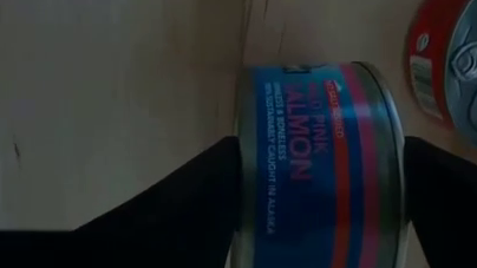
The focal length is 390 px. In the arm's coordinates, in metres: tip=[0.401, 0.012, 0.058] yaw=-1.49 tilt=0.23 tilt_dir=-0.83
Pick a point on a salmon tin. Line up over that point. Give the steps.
Salmon tin: at (317, 169)
Spot straight below the gripper: (322, 153)
Offset right in the image: about -0.005 m
Offset up in the image: about 0.001 m
Image right, in the arm's axes = (cos(yaw), sin(yaw)) = (cos(-1.49), sin(-1.49)) = (0.081, -0.997)
Image up, in the arm's axes = (-sin(yaw), cos(yaw)) = (0.997, 0.081)
Move = offset right * image right + offset up * image up = -0.005 * (0.081, -0.997) + 0.001 * (0.997, 0.081) = (0.001, 0.005) m
Target = tip + move = (0.401, 0.012) + (0.001, 0.005) = (0.402, 0.017) m
Length of the move = sqrt(0.001^2 + 0.005^2) = 0.005 m
Lined up before the move (within 0.02 m)? 0.005 < 0.02, so yes
